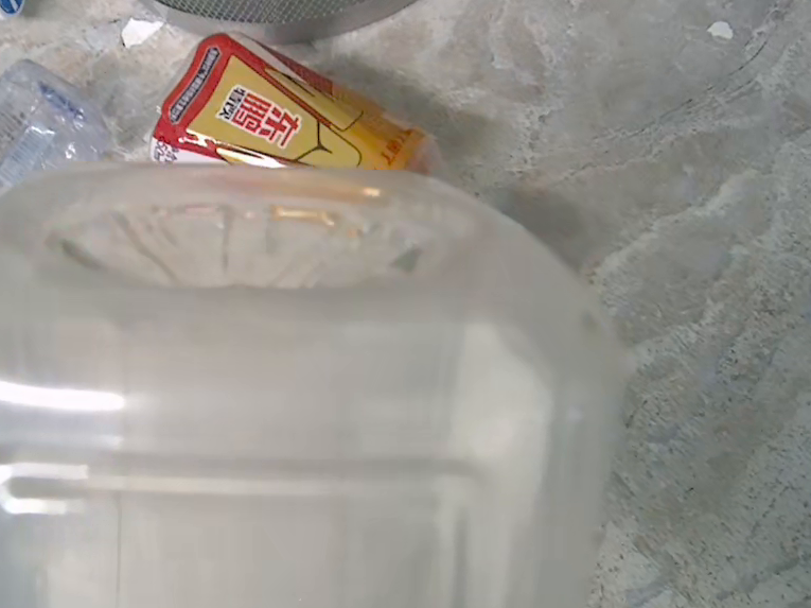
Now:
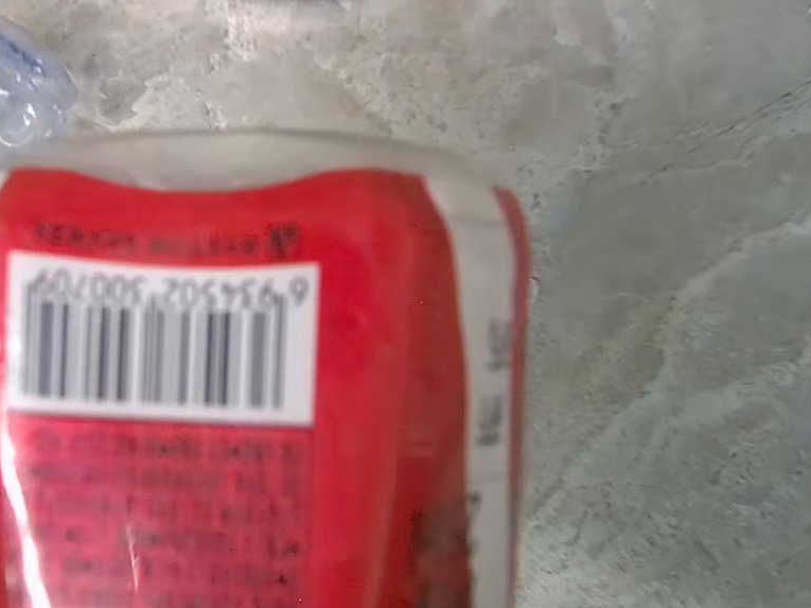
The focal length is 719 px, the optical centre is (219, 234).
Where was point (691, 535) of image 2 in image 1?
[610, 469]
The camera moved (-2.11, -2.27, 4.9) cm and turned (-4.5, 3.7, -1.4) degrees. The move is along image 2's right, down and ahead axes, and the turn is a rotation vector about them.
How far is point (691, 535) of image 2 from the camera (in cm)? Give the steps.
In image 1: (610, 469)
Lens distortion: small, but non-square pixels can throw off triangulation
Estimated depth ≈ 20.4 cm
